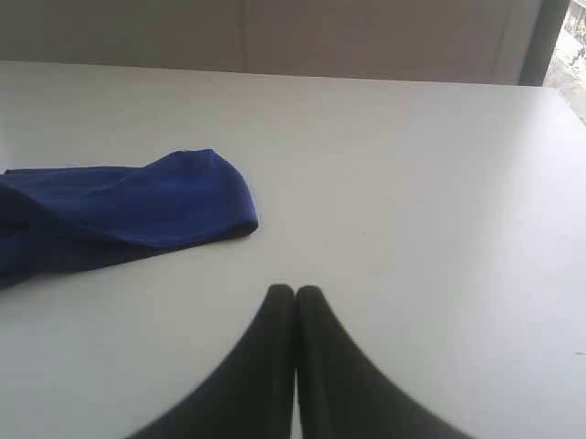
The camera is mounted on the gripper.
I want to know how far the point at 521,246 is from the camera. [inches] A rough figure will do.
Somewhere near 15 in.
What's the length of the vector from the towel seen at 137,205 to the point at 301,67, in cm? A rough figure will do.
It's about 75 cm.
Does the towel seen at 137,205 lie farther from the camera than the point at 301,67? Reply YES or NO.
NO
